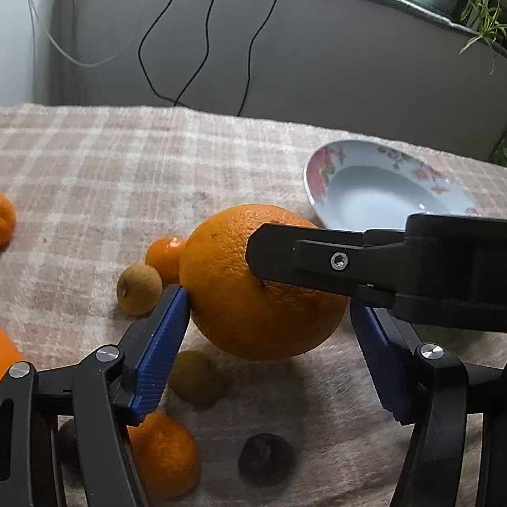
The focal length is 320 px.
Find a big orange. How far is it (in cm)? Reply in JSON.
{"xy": [257, 293], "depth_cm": 11.0}
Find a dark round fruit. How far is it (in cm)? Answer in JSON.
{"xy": [265, 458], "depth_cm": 10.4}
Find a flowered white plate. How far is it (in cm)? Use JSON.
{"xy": [378, 188], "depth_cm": 29.1}
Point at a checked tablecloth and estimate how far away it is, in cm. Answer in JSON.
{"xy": [111, 183], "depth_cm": 22.9}
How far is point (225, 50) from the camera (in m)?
0.529
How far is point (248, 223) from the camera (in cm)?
13.1
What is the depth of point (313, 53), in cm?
57.3
